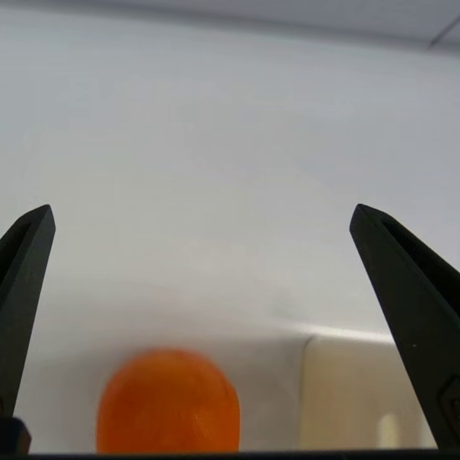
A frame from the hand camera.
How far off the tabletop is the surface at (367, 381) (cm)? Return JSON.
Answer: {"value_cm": 0.0}
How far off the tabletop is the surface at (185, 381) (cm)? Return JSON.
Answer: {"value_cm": 7.1}
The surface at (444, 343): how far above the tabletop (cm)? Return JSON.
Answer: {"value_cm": 18.9}
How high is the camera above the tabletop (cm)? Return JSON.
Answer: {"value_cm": 26.8}
